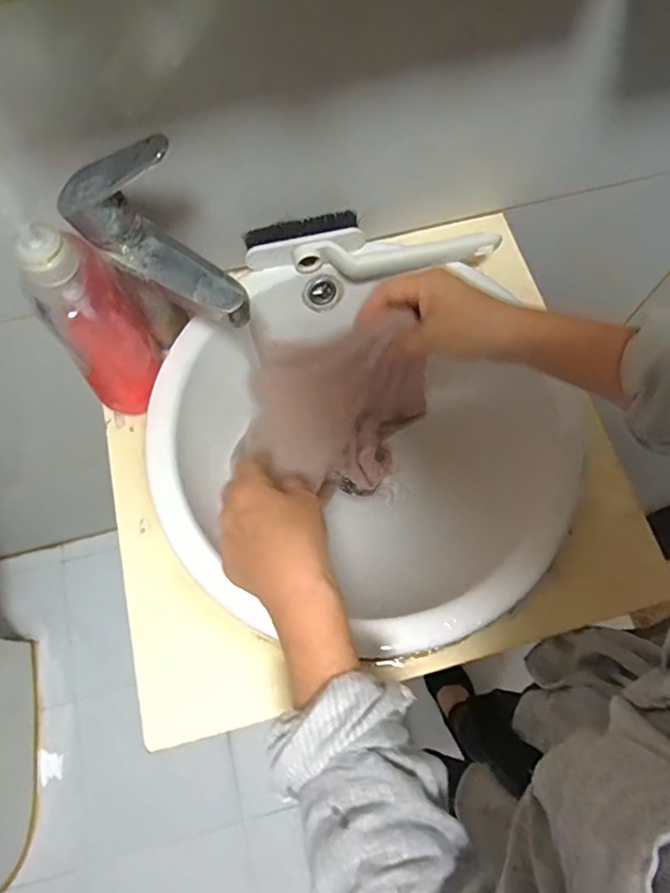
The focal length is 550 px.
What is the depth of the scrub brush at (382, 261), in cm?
52.1
